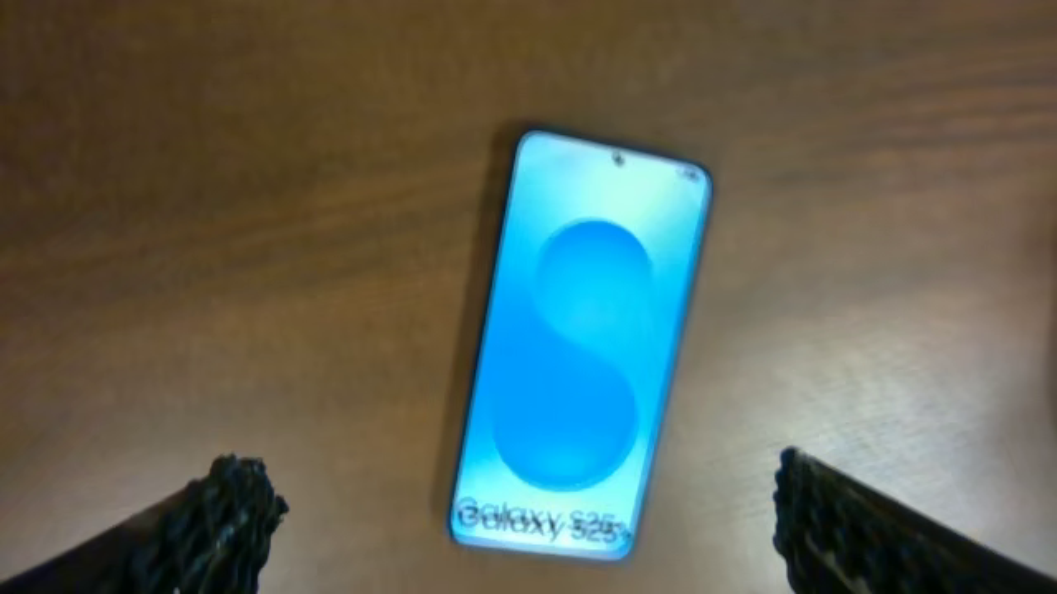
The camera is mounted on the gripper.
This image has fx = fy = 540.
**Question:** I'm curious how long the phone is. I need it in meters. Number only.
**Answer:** 0.157

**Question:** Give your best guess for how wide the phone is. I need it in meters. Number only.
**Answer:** 0.075

